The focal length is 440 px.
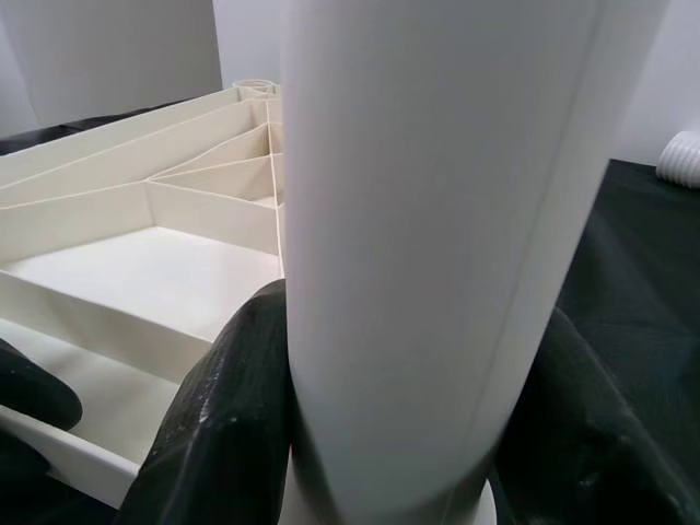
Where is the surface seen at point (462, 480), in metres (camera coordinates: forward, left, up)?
(0.061, -0.015, -0.031)

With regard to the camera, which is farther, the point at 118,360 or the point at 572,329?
the point at 118,360

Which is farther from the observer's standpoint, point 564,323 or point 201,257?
point 201,257

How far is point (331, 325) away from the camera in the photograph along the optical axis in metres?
0.055

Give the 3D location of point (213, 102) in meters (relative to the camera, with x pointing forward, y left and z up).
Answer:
(0.396, 0.123, 0.138)

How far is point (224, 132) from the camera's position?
384mm

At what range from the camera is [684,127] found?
1.311 feet

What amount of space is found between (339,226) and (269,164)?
10.77 inches

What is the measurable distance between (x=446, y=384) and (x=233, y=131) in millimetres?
378

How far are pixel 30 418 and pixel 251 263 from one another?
0.138 metres

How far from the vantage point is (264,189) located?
316 mm

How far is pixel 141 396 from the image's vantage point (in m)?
0.180

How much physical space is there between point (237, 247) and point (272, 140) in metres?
0.129

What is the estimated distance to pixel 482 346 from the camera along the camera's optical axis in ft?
0.174

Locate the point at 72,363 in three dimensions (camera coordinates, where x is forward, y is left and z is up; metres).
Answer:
(0.196, 0.123, -0.047)

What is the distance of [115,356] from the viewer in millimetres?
197

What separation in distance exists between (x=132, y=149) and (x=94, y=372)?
18.3 centimetres

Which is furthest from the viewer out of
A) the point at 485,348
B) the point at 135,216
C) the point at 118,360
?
the point at 135,216

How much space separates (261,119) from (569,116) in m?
0.396

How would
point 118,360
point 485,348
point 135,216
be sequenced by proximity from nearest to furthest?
point 485,348 < point 118,360 < point 135,216

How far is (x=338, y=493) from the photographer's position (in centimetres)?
6.4

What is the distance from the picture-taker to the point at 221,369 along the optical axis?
62mm

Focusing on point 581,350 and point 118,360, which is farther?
point 118,360
